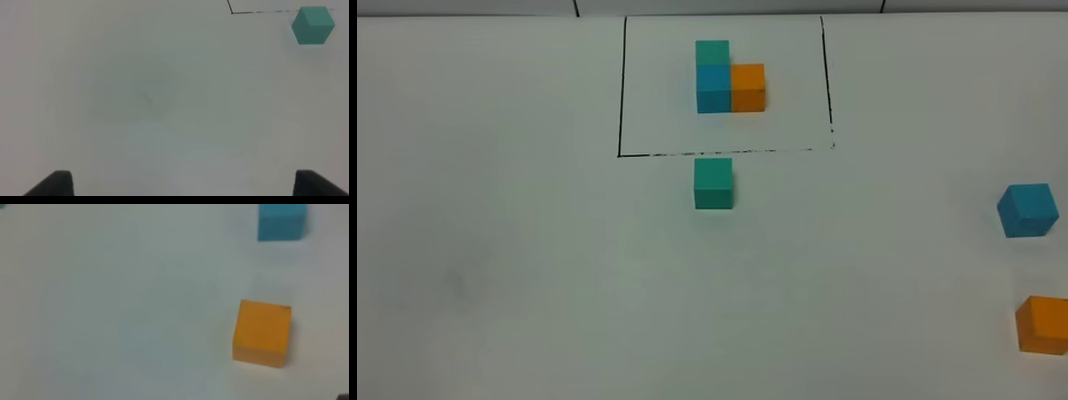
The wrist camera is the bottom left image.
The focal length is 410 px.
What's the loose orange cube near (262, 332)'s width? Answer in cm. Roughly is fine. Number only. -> 4
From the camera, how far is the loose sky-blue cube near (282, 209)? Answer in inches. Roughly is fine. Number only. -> 14
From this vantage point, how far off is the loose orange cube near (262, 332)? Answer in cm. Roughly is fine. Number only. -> 32
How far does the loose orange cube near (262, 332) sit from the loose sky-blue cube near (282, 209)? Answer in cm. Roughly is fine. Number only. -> 12
